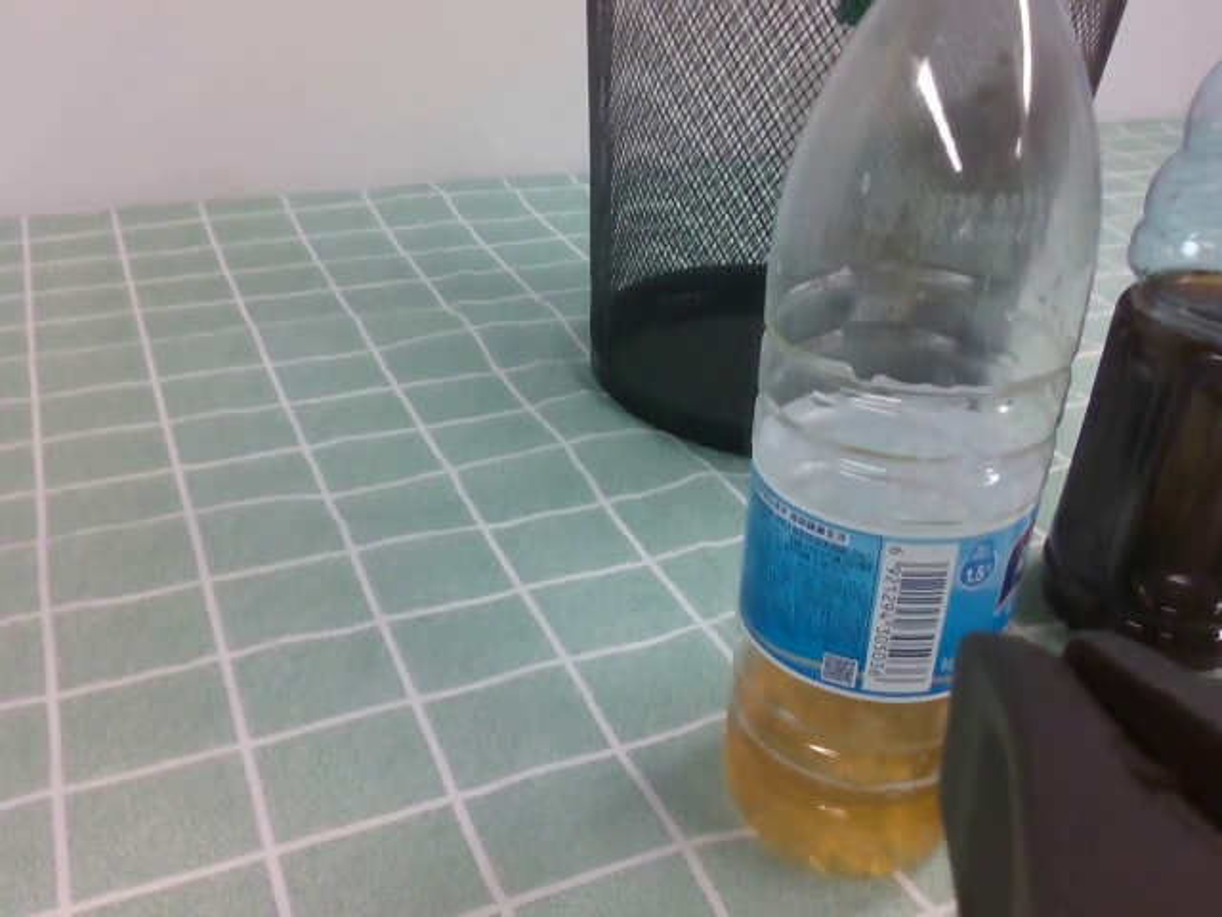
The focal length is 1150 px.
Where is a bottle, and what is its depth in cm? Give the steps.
Location: (930, 266)
Endpoints: (758, 398), (1051, 456)
Size in pixels = √((1051 - 758)² + (456 - 398)²) = 299 px
True size ≈ 6.0 cm
Depth = focal length × true size / size in pixels = 1150 × 6.0 / 299 = 23.1 cm
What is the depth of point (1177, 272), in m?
0.315
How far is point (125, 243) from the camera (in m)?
0.623
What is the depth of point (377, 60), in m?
0.679
